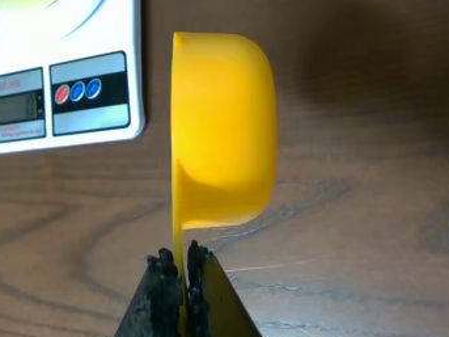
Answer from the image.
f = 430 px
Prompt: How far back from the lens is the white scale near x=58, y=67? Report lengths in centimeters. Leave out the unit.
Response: 32

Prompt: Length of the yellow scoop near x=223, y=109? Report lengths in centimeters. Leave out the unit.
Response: 5

